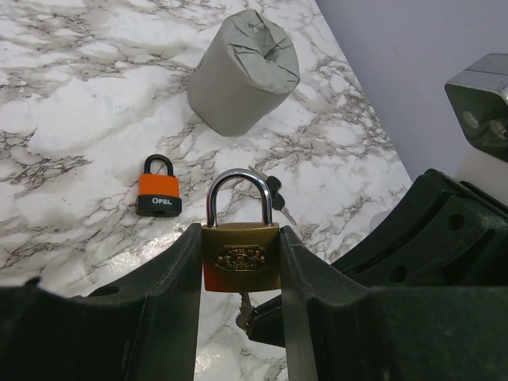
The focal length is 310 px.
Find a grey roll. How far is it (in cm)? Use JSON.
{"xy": [246, 75], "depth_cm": 32.5}
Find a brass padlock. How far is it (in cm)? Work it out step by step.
Position in the image: (240, 250)
Opposite edges: (239, 169), (241, 291)
Span in the image = √((241 − 239)² + (291 − 169)²) = 122 px
Real span ≈ 5.7 cm
Distance from the camera = focal length × real span / span in the image = 310 × 5.7 / 122 = 14.5 cm
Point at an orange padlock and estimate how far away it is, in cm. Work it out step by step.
Position in the image: (157, 200)
Opposite edges: (139, 185), (178, 185)
Span in the image = 178 − 139 = 39 px
Real span ≈ 4.1 cm
Distance from the camera = focal length × real span / span in the image = 310 × 4.1 / 39 = 32.6 cm
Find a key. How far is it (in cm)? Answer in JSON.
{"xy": [242, 321], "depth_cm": 16.7}
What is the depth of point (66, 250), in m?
0.284
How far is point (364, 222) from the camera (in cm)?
51.4
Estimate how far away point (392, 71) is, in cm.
65.0
